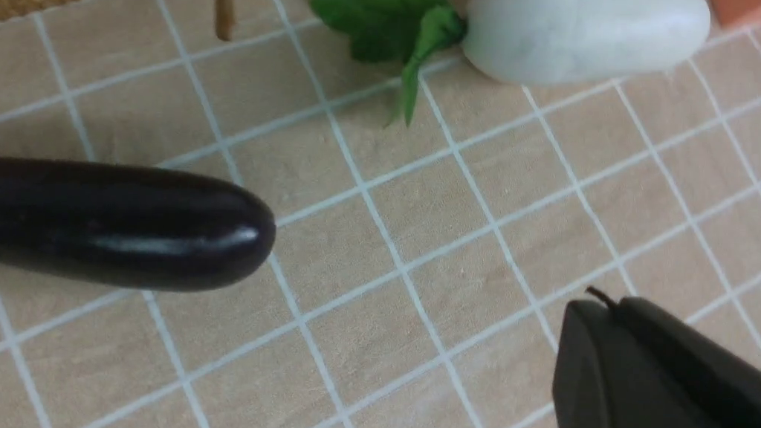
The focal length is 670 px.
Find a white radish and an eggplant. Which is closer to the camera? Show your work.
White radish: pixel (583, 20), depth: about 27.7 cm
Eggplant: pixel (75, 223), depth: about 21.1 cm
Comparison: 21.1 < 27.7
Answer: eggplant
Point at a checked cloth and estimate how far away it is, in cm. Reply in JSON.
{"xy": [386, 321], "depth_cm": 27.6}
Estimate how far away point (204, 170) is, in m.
0.275
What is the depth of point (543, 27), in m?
0.273
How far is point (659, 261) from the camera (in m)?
0.312
